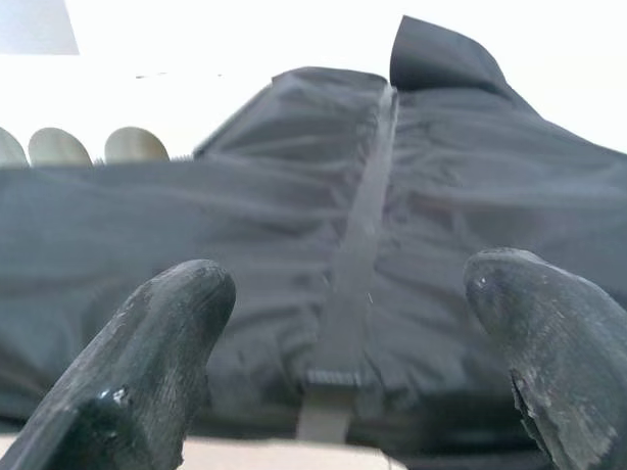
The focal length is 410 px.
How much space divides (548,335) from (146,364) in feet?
0.21

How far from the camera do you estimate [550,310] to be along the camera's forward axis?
2.72 inches

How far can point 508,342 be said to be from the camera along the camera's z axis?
0.269 feet

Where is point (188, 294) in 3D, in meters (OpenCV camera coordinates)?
(-0.023, 0.011, 0.077)

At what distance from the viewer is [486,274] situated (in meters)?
0.09

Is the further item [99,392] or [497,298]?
[497,298]

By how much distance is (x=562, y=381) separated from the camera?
0.218 ft

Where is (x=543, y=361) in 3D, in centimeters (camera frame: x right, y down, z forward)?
(4.0, 2.2, 7.1)

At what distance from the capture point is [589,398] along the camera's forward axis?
6.1 centimetres

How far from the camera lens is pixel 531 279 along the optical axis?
75 mm

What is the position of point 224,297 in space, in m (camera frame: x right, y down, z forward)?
(-0.019, 0.013, 0.087)

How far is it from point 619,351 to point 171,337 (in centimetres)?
6.8

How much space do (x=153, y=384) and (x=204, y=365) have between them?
1.9cm

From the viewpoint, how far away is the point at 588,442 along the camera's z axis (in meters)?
0.06

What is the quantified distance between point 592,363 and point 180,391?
0.215 ft

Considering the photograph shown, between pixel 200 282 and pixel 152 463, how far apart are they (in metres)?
0.03

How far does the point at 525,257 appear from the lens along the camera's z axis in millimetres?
82

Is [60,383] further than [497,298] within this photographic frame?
No

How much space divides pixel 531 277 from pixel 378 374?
0.07m

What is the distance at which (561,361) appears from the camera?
0.219ft
